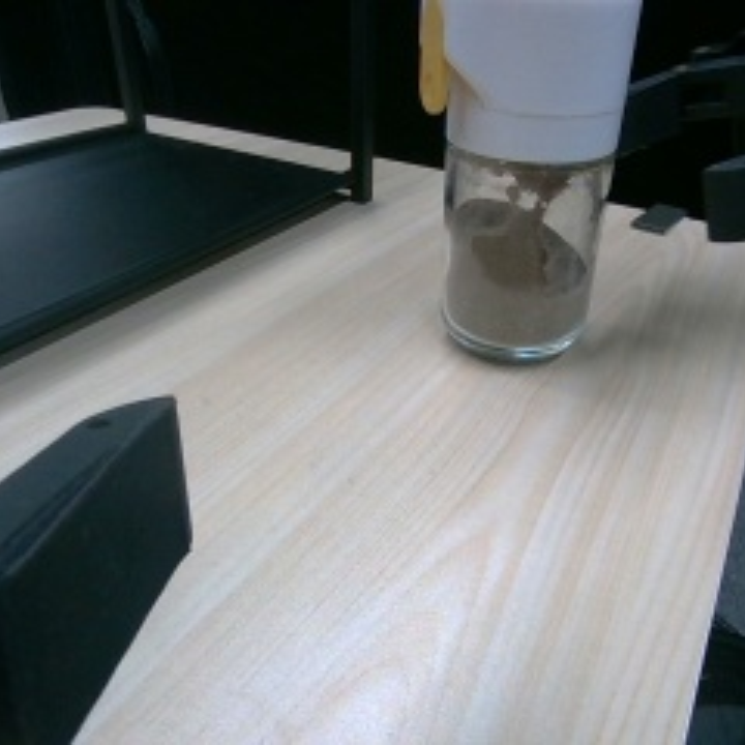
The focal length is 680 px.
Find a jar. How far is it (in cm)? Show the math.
Location: (523, 234)
Edges: (451, 252), (594, 264)
Size in pixels = sqrt((594 - 451)^2 + (264 - 252)^2) = 144 px
Real size ≈ 4.8 cm
Distance = focal length * real size / size in pixels = 680 * 4.8 / 144 = 22.7 cm
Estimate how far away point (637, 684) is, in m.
0.14
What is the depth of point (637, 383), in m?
0.23
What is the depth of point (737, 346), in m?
0.26
